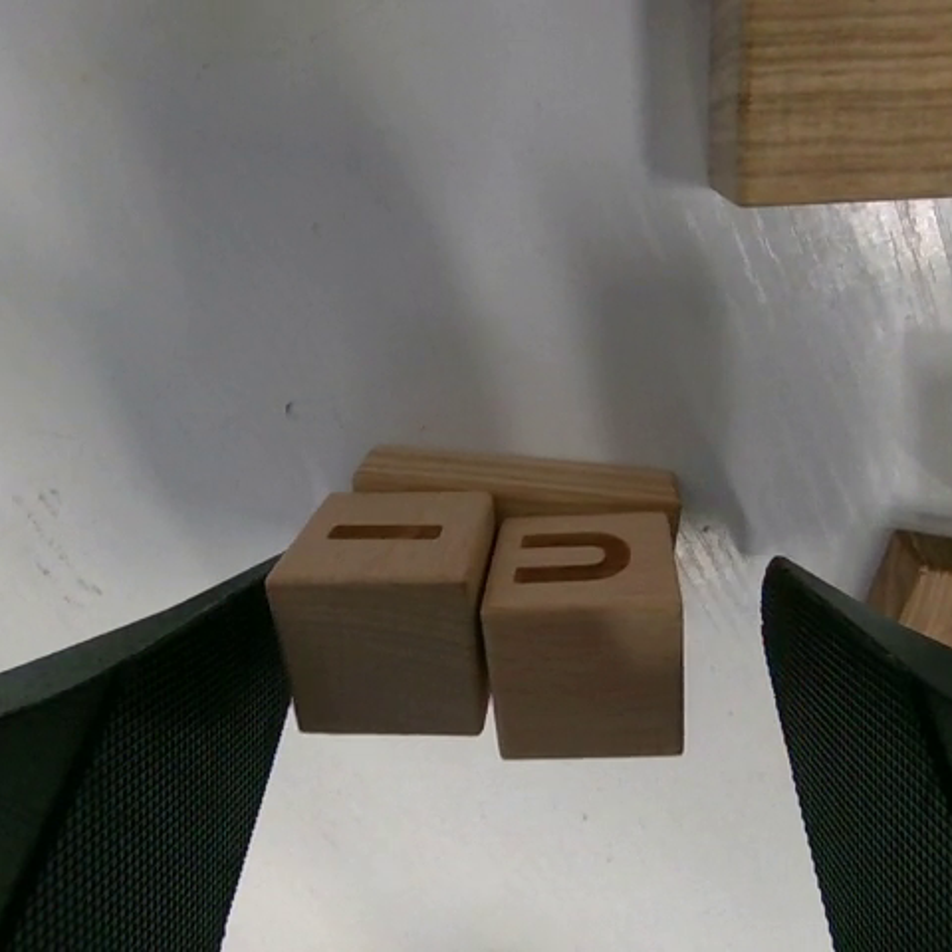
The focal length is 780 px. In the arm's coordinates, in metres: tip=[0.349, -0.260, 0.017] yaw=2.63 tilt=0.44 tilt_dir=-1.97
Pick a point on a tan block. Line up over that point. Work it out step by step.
Tan block: pixel (375, 590)
Where the gripper would land: (533, 573)
Gap right in the picture ≈ -0.019 m
Gap up in the picture ≈ 0.018 m, after correcting for the viewing angle (in raw pixels, the point is below the landing spot)
Picture right, in the arm's axes = (cos(yaw), sin(yaw)) = (cos(2.63), sin(2.63)) = (-0.872, 0.490)
Picture up, in the arm's axes = (-sin(yaw), cos(yaw)) = (-0.490, -0.872)
Move = gap right × picture right + gap up × picture up = -0.019 × (-0.872, 0.490) + 0.018 × (-0.490, -0.872) = (0.008, -0.025) m
Goal = tip + move = (0.349, -0.260) + (0.008, -0.025) = (0.357, -0.285) m
Distance to move = √(0.008² + (-0.025)²) = 0.026 m
Lined up before moving (within 0.02 m)? 0.026 ≥ 0.02, so no
